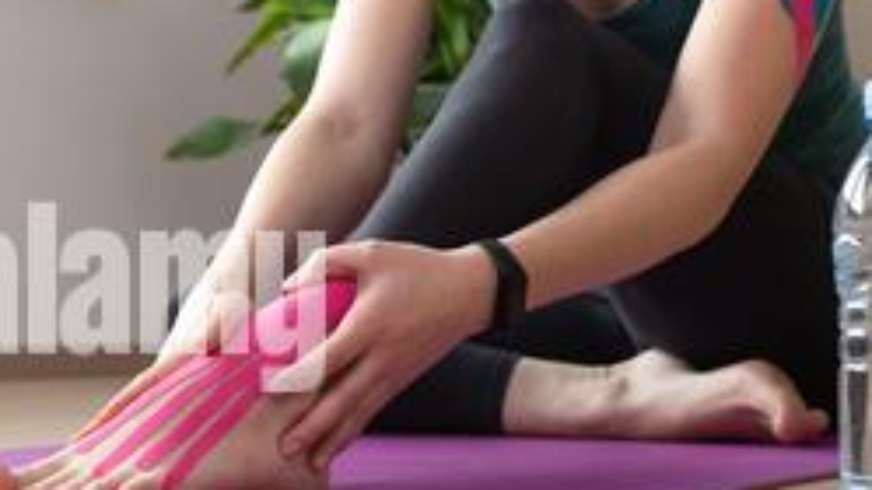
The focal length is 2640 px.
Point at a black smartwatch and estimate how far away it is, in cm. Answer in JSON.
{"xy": [506, 285], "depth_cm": 192.1}
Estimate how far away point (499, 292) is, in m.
1.920
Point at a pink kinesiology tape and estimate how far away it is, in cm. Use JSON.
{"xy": [218, 386], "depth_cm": 187.1}
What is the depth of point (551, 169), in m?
2.267
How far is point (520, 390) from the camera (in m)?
2.449
